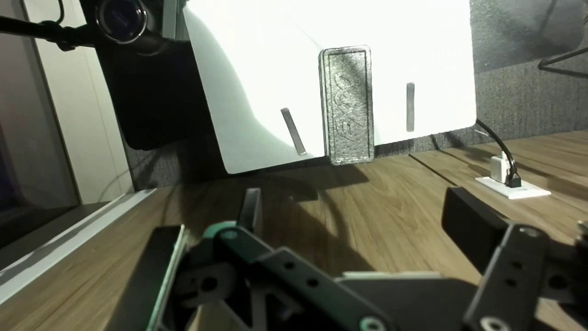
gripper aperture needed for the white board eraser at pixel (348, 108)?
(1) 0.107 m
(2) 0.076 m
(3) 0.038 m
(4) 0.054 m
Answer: (4) 0.054 m
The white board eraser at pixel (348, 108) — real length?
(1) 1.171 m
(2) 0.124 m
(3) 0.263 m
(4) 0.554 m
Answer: (2) 0.124 m
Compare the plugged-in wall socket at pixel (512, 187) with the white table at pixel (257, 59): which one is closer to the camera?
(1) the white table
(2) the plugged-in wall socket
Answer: (1) the white table
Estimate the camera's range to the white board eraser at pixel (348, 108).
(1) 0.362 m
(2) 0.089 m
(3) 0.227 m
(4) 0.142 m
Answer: (1) 0.362 m
